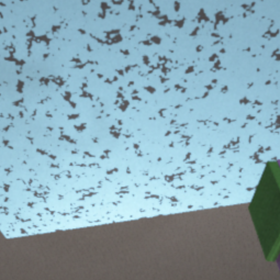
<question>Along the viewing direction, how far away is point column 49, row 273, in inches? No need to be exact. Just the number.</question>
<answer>83</answer>
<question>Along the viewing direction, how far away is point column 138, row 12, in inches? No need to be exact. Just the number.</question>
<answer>13</answer>
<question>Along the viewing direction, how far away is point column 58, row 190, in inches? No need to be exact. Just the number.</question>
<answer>19</answer>
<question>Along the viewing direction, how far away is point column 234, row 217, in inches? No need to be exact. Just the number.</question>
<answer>73</answer>
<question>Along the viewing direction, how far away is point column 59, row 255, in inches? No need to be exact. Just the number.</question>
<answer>79</answer>
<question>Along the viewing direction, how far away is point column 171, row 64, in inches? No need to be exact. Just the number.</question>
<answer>15</answer>
